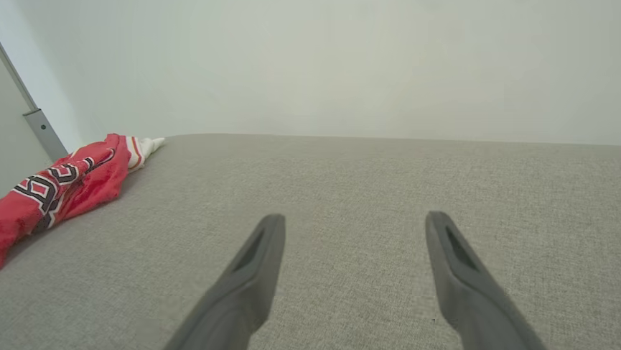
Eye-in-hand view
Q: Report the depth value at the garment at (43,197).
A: 14.5 in.
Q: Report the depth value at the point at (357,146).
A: 15.6 in.
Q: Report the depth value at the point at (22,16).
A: 39.7 in.
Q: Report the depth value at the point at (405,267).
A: 8.0 in.
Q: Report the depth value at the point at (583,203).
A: 8.3 in.
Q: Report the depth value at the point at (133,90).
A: 35.9 in.
